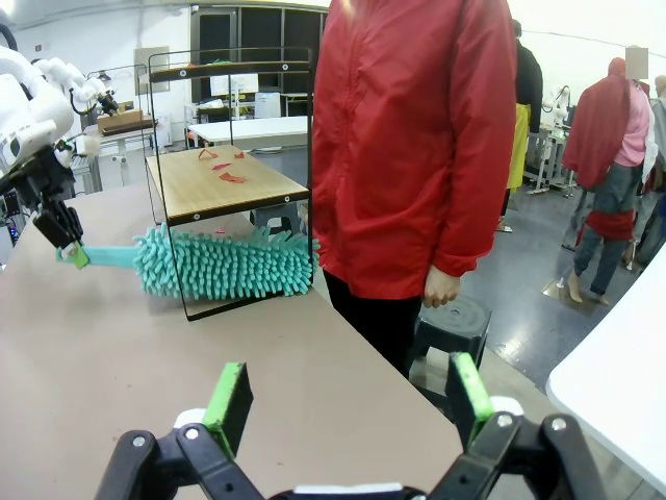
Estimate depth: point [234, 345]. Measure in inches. About 18.8 in.
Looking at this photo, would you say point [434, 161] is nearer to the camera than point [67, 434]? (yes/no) No.
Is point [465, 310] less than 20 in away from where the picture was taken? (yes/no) No.
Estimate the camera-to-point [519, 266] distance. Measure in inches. About 96.2 in.
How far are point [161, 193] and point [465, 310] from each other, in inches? About 43.8 in.
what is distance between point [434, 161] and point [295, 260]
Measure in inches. About 10.8 in.
